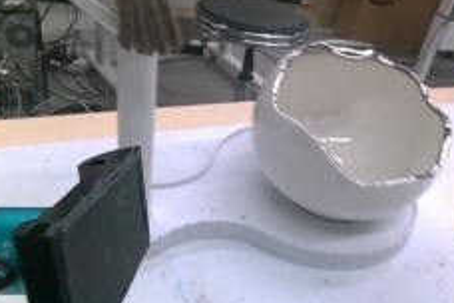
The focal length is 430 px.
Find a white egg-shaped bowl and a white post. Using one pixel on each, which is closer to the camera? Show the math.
White egg-shaped bowl: at (345, 128), depth ≈ 35.4 cm
White post: at (138, 98), depth ≈ 22.3 cm
Comparison: 22.3 < 35.4
Closer to the camera: white post
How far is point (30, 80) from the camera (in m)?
1.430
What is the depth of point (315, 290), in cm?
27.4
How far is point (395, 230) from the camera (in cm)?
31.6
